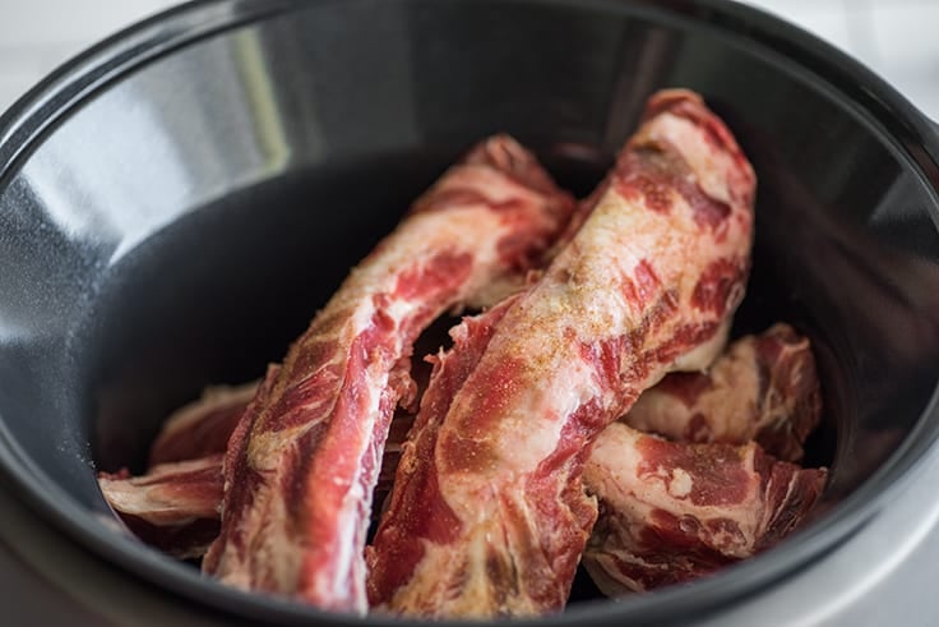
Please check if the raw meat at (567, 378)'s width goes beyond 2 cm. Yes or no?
yes

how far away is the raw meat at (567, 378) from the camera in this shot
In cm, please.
Approximately 48.8 cm.

